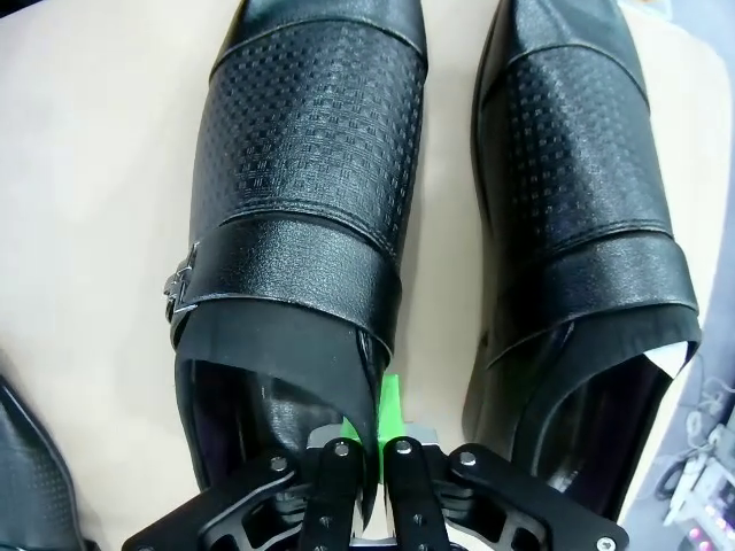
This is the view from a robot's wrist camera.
Question: Work out how far the point at (330, 88) is from the camera's viewpoint. (Unit: cm) Round it. Reply in plain English.
Answer: The depth is 12 cm.

Question: how far is it the point at (365, 372) to the buckled black textured-leather shoe at (306, 173)
(Unit: cm) Round it. Reply in plain English.
Answer: Estimated: 6 cm.

Question: which is deeper the point at (365, 372) or the point at (549, 28)
Reply in plain English.
Answer: The point at (549, 28), it's more distant.

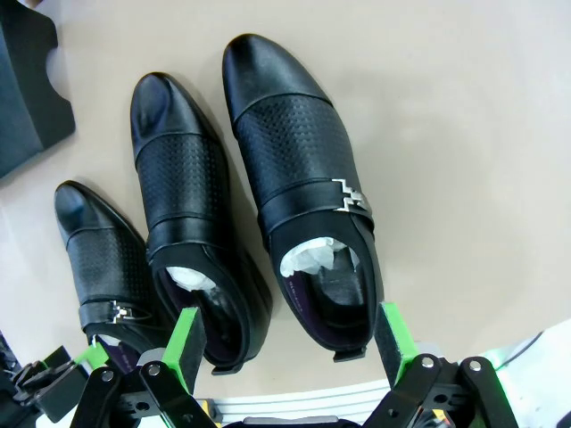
Question: Work out how far the point at (277, 329) is from the camera's viewpoint. (Unit: cm) Round it. Reply in plain English.
Answer: The depth is 34 cm.

Question: how far is it the toe caps at (268, 75) to the point at (144, 261)
(Unit: cm) Round it. Reply in plain English.
Answer: Estimated: 23 cm.

Question: which is deeper the point at (354, 135) or the point at (144, 261)
Reply in plain English.
Answer: The point at (144, 261), it's more distant.

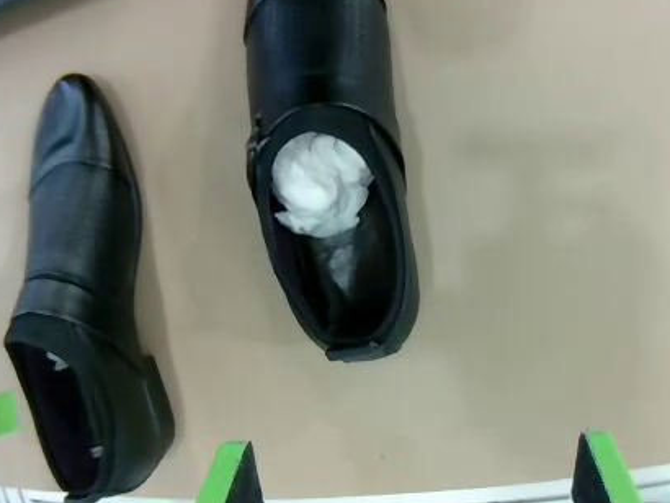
Question: Work out how far the point at (142, 98) is from the camera's viewpoint. (Unit: cm) Round it. Reply in plain English.
Answer: The depth is 38 cm.

Question: how far is it the point at (445, 327) to the point at (293, 245)
(Unit: cm) Round it. Reply in plain English.
Answer: Estimated: 11 cm.

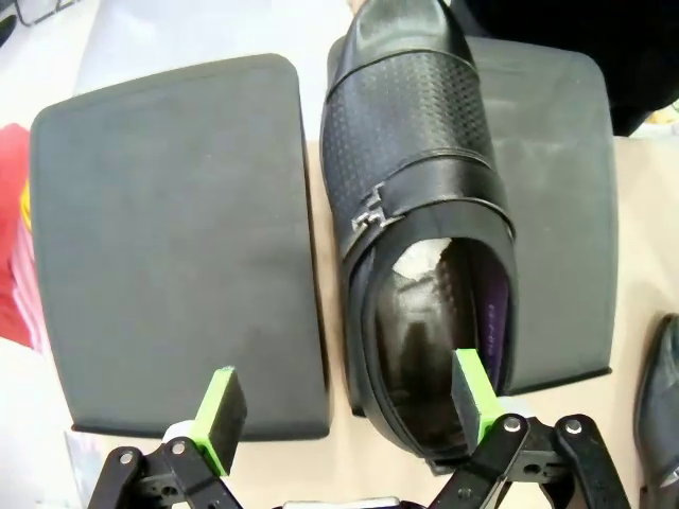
Question: Work out how far the point at (602, 347) is from the camera's viewpoint. (Unit: cm) Round it. Reply in plain English.
Answer: The depth is 25 cm.

Question: how far is it the buckled shoe at (408, 212) to the stand at (171, 244)
(Unit: cm) Round it. Reply in plain English.
Answer: Estimated: 15 cm.

